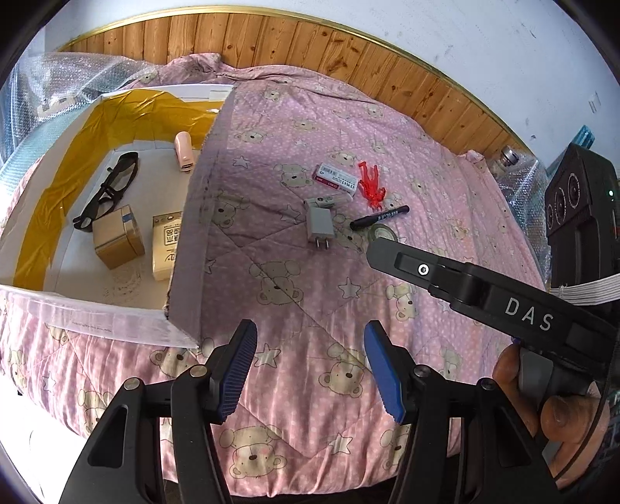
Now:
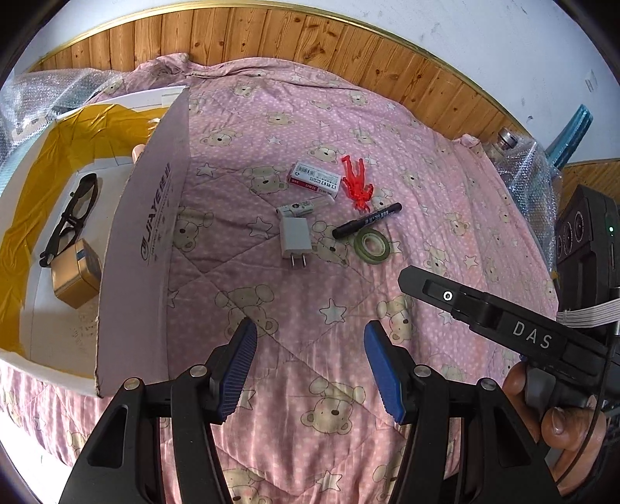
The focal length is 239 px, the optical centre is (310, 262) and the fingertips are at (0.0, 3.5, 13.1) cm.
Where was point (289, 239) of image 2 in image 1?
[315, 225]
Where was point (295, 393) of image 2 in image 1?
[315, 355]
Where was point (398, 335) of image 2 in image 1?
[403, 313]
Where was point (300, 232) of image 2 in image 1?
[324, 220]
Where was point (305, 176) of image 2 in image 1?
[329, 175]
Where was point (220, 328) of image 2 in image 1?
[252, 293]
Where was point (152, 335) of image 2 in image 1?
[196, 290]
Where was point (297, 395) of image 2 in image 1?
[317, 356]
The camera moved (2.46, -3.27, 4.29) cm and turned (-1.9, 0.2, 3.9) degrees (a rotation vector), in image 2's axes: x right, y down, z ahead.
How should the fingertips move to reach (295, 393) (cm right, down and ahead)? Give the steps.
Match in image 1: (315, 355)
Lens distortion: too large to triangulate
Depth ≈ 19.8 cm
Right of the camera ≈ -1.4 cm
Down from the camera ≈ 12.1 cm
Offset = (right, down, depth) − fingertips = (-1.4, 12.1, 19.8) − (0.0, 3.5, 13.1) = (-1.4, 8.6, 6.7) cm
Between the fingers? no
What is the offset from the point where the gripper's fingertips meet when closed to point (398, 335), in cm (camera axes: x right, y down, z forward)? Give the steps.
Match in image 1: (403, 313)
Lens distortion: small
Without the rotation = (403, 313) rotated by (1.9, -0.2, -3.9) degrees = (404, 298)
Disparity in y = 298 − 335 = -37 px
Pixels from centre = 298 − 262 = 36 px
Depth = (focal length × move down − pixels from centre × move ahead) ÷ disparity = (239 × (-3.27) − 36 × 4.29) ÷ (-37) = (-781.53 − 154.44) ÷ (-37) = -935.97 ÷ (-37) = 25.3 cm
Right of the camera ≈ 10.1 cm
Down from the camera ≈ 8.4 cm
Offset = (right, down, depth) − fingertips = (10.1, 8.4, 25.3) − (0.0, 3.5, 13.1) = (10.1, 4.9, 12.2) cm
Between the fingers? no
